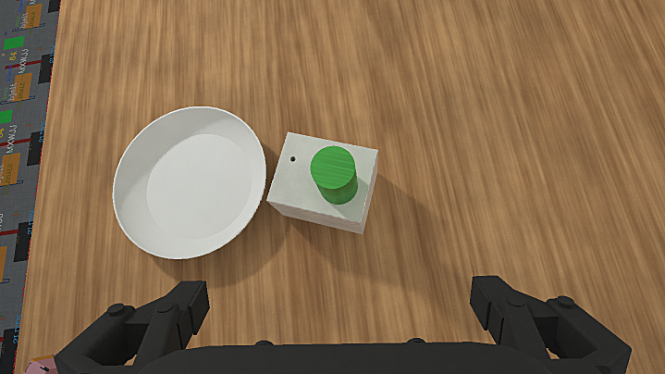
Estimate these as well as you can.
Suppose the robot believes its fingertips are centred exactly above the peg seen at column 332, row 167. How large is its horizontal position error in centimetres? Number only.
8.1
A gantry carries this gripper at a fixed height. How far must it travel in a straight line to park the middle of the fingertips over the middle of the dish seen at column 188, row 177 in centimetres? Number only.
18.4
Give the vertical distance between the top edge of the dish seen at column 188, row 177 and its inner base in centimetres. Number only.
2.2
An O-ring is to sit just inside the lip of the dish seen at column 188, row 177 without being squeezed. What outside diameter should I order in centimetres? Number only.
14.4
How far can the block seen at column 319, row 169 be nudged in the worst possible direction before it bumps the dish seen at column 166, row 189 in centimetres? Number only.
1.6
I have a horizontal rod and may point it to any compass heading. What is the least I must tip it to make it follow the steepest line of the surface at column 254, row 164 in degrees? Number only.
38
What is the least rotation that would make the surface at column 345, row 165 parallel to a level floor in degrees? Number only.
0
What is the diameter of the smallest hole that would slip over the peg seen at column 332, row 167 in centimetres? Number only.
3.0
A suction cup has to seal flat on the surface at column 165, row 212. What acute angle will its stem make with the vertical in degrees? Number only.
0
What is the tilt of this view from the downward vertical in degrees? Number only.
17
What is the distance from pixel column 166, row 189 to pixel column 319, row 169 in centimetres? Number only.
19.5
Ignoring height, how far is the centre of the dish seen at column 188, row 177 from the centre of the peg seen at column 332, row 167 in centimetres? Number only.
14.4
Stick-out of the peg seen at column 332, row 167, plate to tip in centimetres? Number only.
4.6
